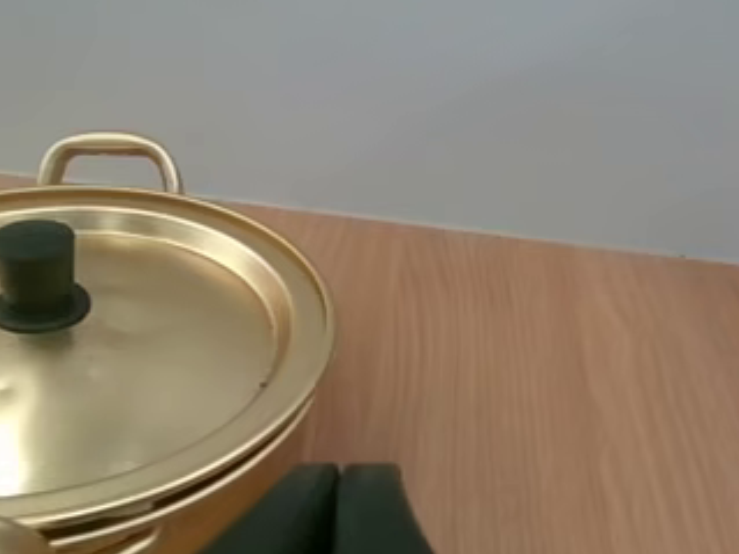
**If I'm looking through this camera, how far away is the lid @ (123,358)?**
24.9 cm

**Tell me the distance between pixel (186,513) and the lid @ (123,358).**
5.6 cm

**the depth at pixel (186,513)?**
20.9 cm

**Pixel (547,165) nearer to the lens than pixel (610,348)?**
no

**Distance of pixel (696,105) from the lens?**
45.1 cm

